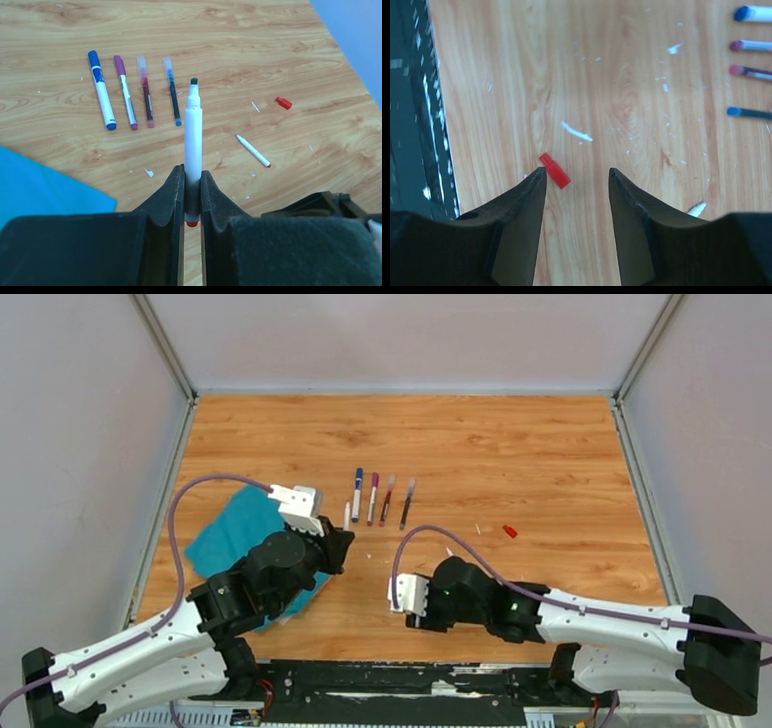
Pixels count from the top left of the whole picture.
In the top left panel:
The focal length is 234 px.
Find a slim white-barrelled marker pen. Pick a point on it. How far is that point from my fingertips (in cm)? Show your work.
Where the fingertips would meet: pixel (193, 174), depth ≈ 14.9 cm
Slim white-barrelled marker pen: pixel (192, 136), depth ≈ 12.0 cm
Ahead = object depth - fingertip depth = 12.0 - 14.9 = -2.9 cm
Right of the fingertips ≈ 0.0 cm
Down from the fingertips ≈ -2.3 cm
Distance = √(ahead² + right² + down²) = √((-2.9)² + 0.0² + (-2.3)²) = 3.7 cm
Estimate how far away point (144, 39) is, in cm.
44.7
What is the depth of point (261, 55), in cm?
53.4
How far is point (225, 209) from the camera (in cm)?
8.4
